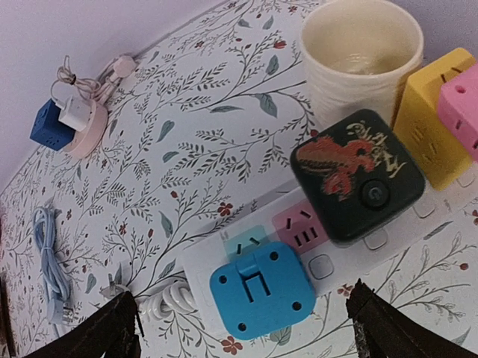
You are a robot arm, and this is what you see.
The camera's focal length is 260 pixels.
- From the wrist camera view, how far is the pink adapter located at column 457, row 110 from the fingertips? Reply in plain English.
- 12.8 centimeters, roughly.
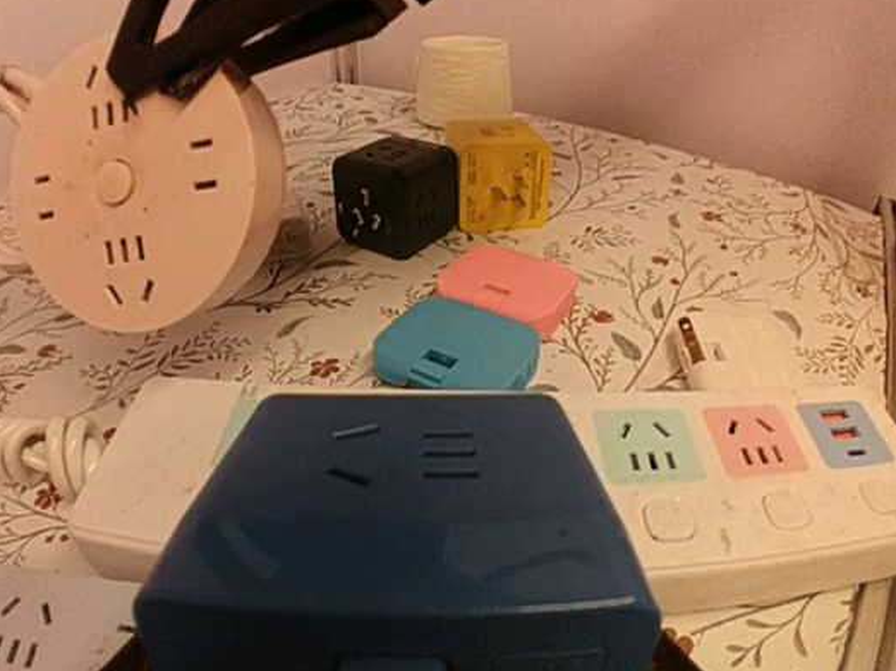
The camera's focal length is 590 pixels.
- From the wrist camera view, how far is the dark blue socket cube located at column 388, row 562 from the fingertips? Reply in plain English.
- 4.2 centimeters, roughly.
